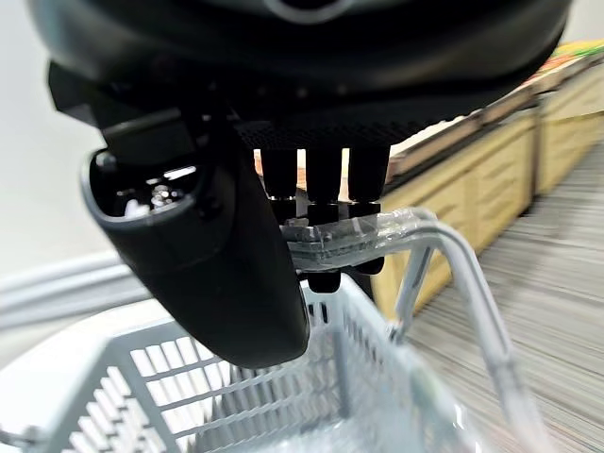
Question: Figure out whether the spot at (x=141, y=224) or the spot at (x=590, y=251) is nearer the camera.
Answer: The spot at (x=141, y=224).

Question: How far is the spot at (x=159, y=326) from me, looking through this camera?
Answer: About 281 millimeters.

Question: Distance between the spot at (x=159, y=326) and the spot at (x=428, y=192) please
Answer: About 851 millimeters.

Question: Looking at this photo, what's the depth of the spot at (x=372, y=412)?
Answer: About 284 millimeters.

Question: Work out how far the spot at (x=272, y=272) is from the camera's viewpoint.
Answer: About 71 millimeters.

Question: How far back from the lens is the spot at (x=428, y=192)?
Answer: About 896 millimeters.

